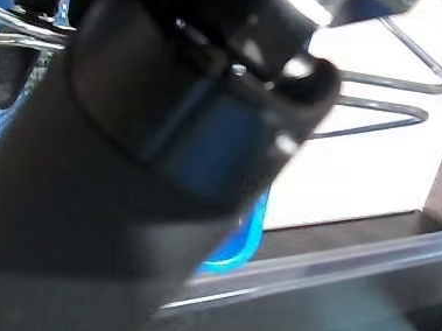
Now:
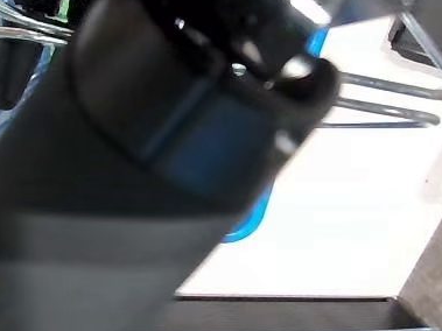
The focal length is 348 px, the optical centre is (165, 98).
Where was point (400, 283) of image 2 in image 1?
[425, 194]
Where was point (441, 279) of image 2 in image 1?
out of view
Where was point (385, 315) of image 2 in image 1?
[413, 224]
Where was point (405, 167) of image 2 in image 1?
[414, 75]
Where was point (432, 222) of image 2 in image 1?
out of view
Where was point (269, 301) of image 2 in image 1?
[301, 227]
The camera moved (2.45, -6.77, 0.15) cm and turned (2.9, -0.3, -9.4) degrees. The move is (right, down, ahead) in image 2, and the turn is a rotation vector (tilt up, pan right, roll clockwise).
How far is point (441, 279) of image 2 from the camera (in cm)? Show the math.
Match in image 1: out of view, so can't triangulate
Estimated depth: about 77.3 cm
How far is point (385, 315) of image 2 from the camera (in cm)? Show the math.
Match in image 1: (413, 224)
Lens distortion: small
With the camera's turn undone = (413, 224) rotated by (-2.9, 0.3, 9.4) degrees = (395, 285)
Shift in y = 285 - 315 = -30 px
Pixels from centre = 285 - 98 = 187 px
Depth = (focal length * move down - pixels from centre * move ahead) / shift = (348 * (-6.77) - 187 * 0.15) / (-30) = (-2355.96 - 28.05) / (-30) = -2384.01 / (-30) = 79.5 cm
